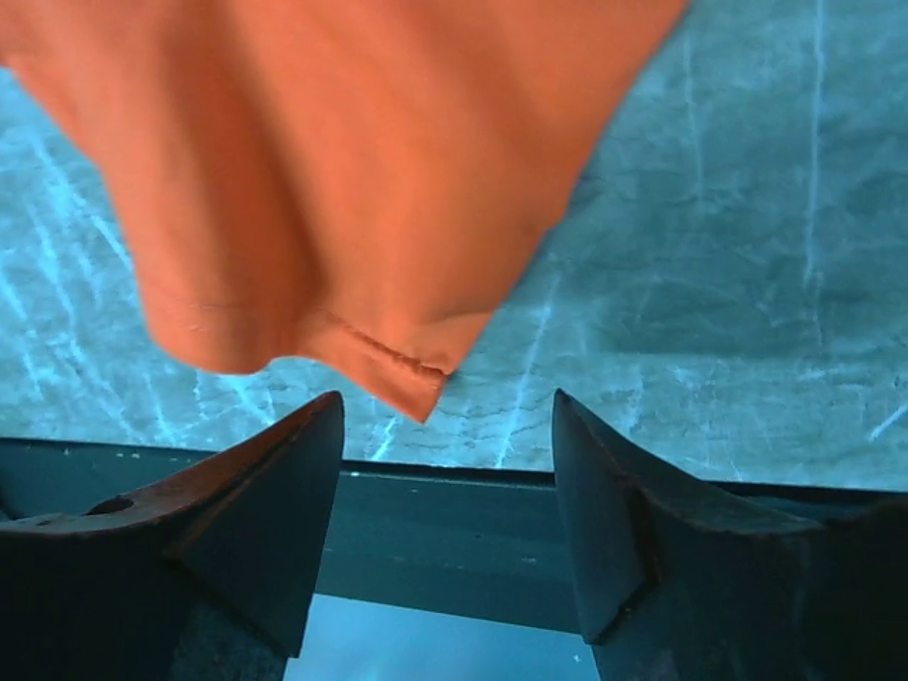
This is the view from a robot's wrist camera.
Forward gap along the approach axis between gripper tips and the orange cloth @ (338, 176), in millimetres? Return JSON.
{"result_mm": 46}
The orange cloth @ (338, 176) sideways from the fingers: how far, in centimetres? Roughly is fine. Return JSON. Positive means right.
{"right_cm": -3}
